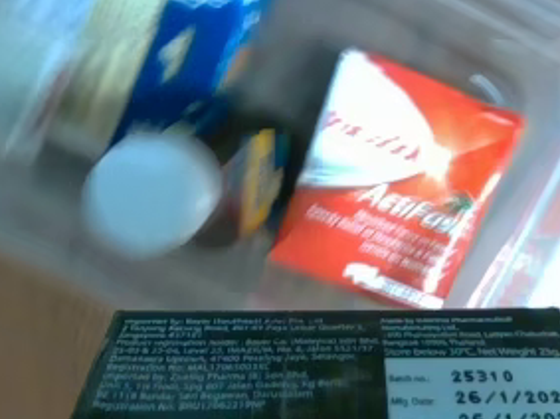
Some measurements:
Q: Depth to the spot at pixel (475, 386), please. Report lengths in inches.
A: 2.9 in.
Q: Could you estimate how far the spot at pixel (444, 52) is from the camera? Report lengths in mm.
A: 262 mm.
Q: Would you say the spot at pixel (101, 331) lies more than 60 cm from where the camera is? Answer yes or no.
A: No.
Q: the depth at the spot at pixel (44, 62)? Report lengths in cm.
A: 24.4 cm.
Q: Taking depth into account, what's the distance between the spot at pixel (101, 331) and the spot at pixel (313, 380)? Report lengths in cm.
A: 24.9 cm.
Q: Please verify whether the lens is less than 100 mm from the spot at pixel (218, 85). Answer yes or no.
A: No.
